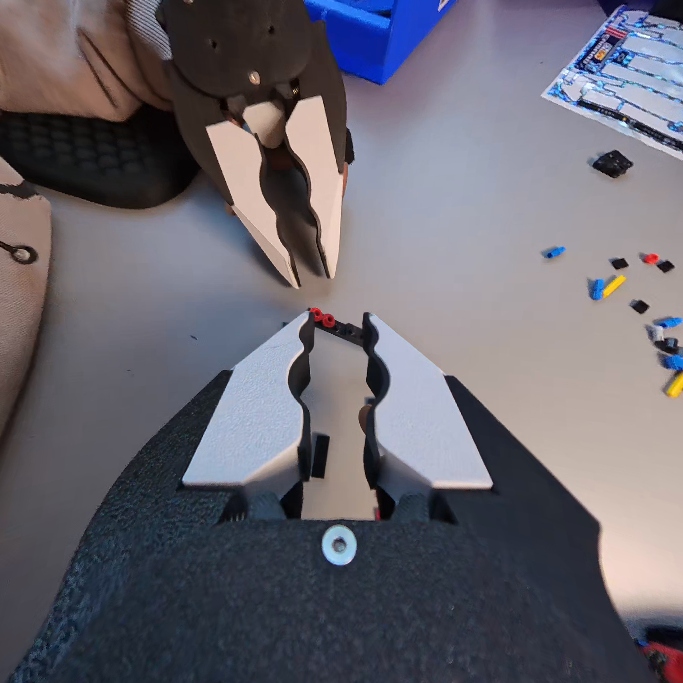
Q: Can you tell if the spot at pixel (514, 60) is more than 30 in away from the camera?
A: no
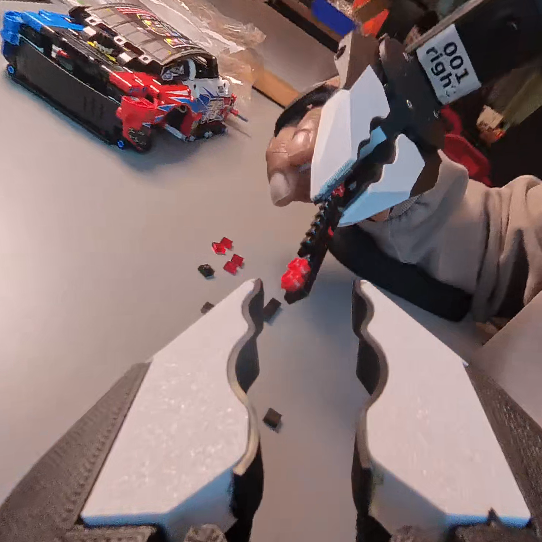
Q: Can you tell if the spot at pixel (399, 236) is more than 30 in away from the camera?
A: no
